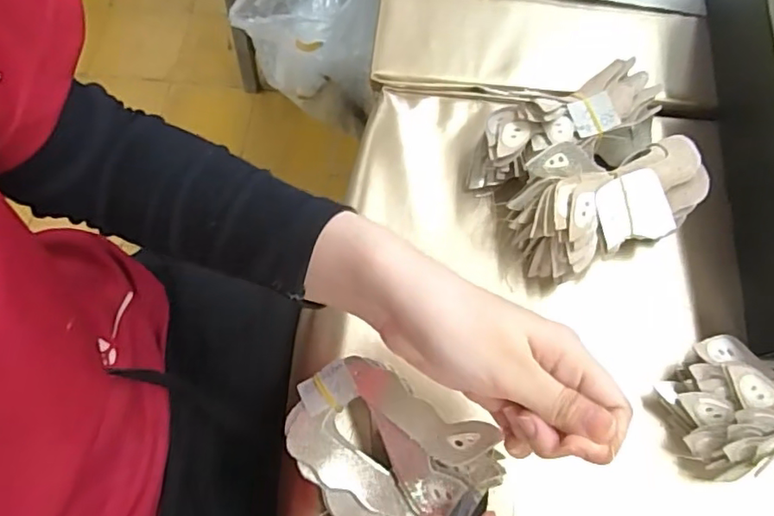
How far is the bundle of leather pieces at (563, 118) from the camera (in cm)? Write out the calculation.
Endpoints: (471, 166), (660, 87)
Physical size ≈ 15.2 cm
Size in the image = sqrt((660 - 471)^2 + (166 - 87)^2) = 205 px
Focal length ≈ 580 px
Distance = focal length * physical size / size in the image = 580 * 15.2 / 205 = 43.0 cm
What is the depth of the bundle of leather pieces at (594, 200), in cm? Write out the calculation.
Endpoints: (510, 242), (701, 154)
Physical size ≈ 14.9 cm
Size in the image = sqrt((701 - 510)^2 + (242 - 154)^2) = 210 px
Distance = focal length * physical size / size in the image = 580 * 14.9 / 210 = 41.2 cm
